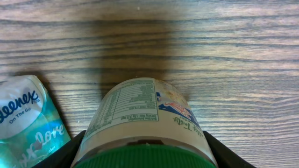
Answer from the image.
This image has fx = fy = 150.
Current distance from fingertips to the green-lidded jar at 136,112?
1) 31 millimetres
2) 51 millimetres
1
